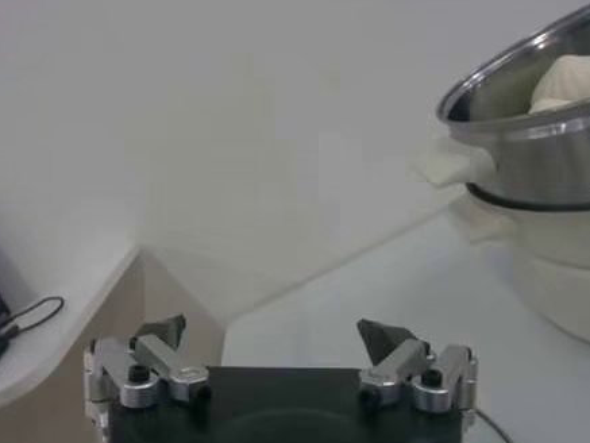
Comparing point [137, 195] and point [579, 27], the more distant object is point [137, 195].
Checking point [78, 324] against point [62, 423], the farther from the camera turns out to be point [62, 423].
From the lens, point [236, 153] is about 69.3 centimetres away.
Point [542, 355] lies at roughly 42.1 centimetres from the camera.
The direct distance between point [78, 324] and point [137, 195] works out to 26.2 centimetres.
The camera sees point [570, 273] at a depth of 36.6 centimetres.
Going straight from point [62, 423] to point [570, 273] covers 88.2 centimetres.
